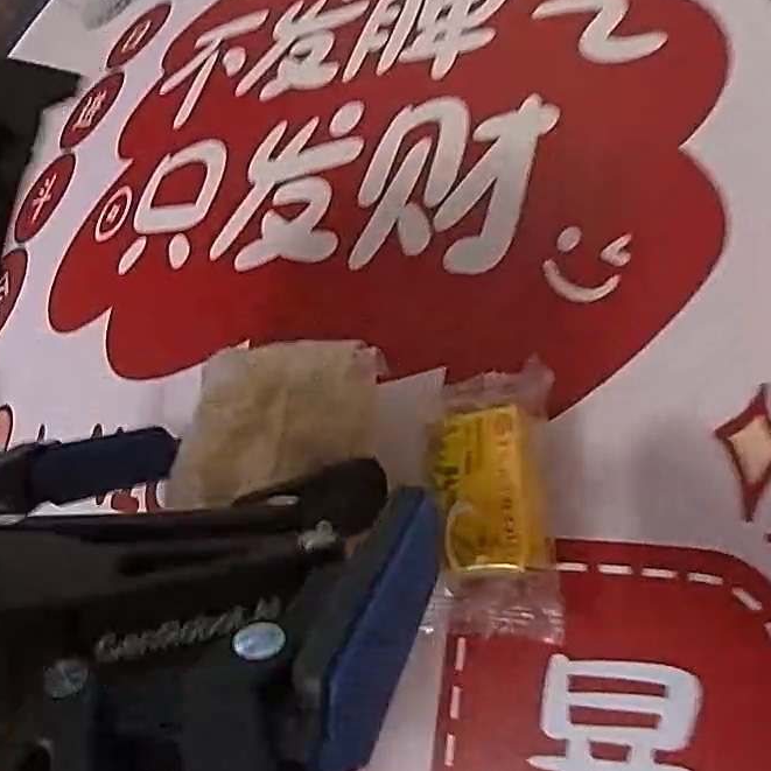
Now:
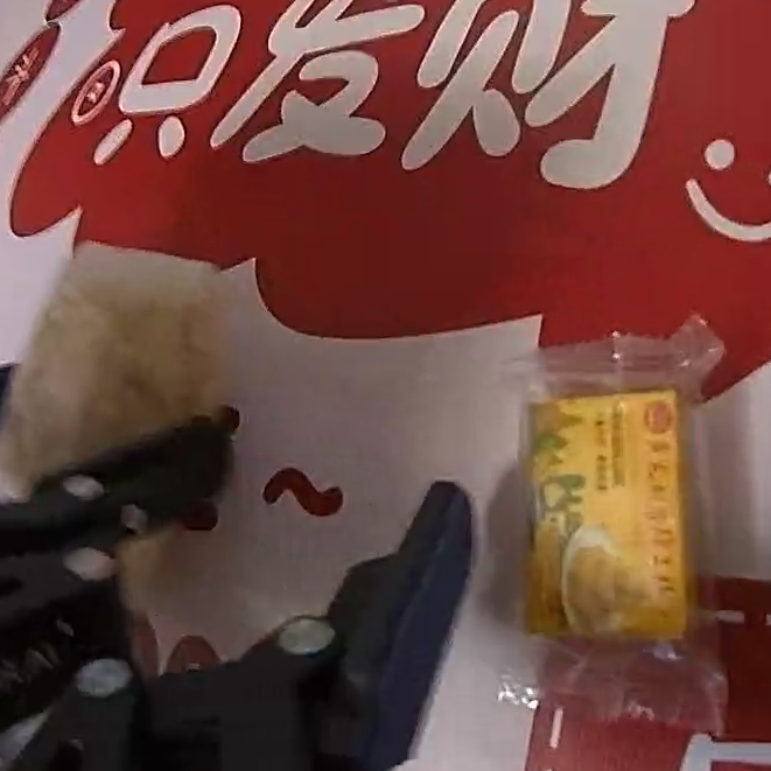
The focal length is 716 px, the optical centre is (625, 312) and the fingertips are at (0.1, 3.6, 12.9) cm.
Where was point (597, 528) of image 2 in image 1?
[467, 501]
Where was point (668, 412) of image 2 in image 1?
[511, 419]
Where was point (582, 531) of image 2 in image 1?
[457, 503]
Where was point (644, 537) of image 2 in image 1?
[496, 505]
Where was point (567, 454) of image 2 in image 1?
[447, 452]
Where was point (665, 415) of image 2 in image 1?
[508, 422]
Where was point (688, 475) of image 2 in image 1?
[531, 465]
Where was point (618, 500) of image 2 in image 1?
[479, 480]
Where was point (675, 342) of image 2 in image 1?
[523, 375]
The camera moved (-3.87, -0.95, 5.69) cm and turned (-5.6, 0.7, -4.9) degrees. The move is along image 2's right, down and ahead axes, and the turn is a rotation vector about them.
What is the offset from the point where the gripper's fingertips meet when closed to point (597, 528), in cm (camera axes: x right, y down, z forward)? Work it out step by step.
Same point in image 1: (467, 501)
Lens distortion: small
Corrected for the turn = (467, 501) rotated by (5.6, -0.7, 4.9) degrees = (449, 414)
Parallax in x = 449 - 597 = -148 px
Pixels from centre = 449 - 625 = -176 px
Depth = (focal length · move right - pixels from centre · move ahead) / parallax = (716 · (-3.87) - (-176) · 5.69) / (-148) = (-2770.92 - (-1001.44)) / (-148) = -1769.48 / (-148) = 12.0 cm
Right of the camera = (x - centre x) · depth / focal length = (597 - 625) · 12.0 / 716 = -0.5 cm
Down from the camera = (y - centre y) · depth / focal length = (528 - 312) · 12.0 / 716 = 3.6 cm
From the fingertips = (right, down, depth) - fingertips = (-0.5, 3.6, 12.0) - (0.1, 3.6, 12.9) = (-0.6, 0.0, -0.9) cm
Between the fingers? yes
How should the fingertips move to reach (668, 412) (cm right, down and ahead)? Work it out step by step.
Same point in image 1: (511, 419)
Lens distortion: small
Corrected for the turn = (511, 419) rotated by (5.6, -0.7, 4.9) degrees = (497, 338)
Parallax in x = 497 - 668 = -171 px
Pixels from centre = 497 - 625 = -128 px
Depth = (focal length · move right - pixels from centre · move ahead) / parallax = (716 · (-3.87) - (-128) · 5.69) / (-171) = (-2770.92 - (-728.32)) / (-171) = -2042.6 / (-171) = 11.9 cm
Right of the camera = (x - centre x) · depth / focal length = (668 - 625) · 11.9 / 716 = 0.7 cm
Down from the camera = (y - centre y) · depth / focal length = (412 - 312) · 11.9 / 716 = 1.7 cm
From the fingertips = (right, down, depth) - fingertips = (0.7, 1.7, 11.9) - (0.1, 3.6, 12.9) = (0.6, -1.9, -1.0) cm
Between the fingers? no
